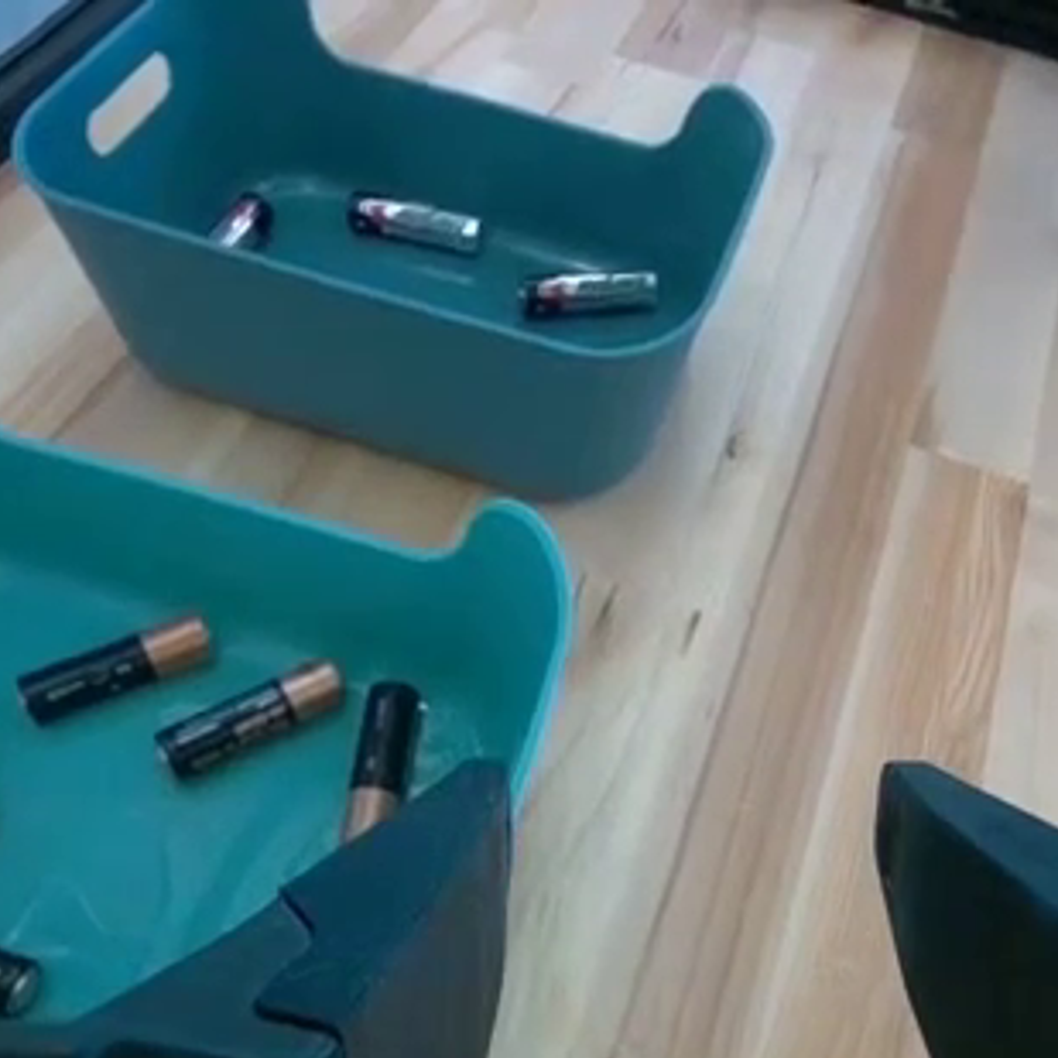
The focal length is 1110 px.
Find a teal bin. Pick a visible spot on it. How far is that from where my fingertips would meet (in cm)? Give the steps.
Where the fingertips would meet: at (704, 823), depth ≈ 11.0 cm
Teal bin: at (361, 337), depth ≈ 30.9 cm
Ahead = object depth − fingertip depth = 30.9 − 11.0 = 19.9 cm
Right of the fingertips ≈ -7.7 cm
Down from the fingertips ≈ -10.0 cm
Total distance = √(ahead² + right² + down²) = √(19.9² + (-7.7)² + (-10.0)²) = 23.6 cm
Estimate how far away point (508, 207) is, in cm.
41.6
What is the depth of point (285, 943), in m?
0.069
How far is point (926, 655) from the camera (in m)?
0.345
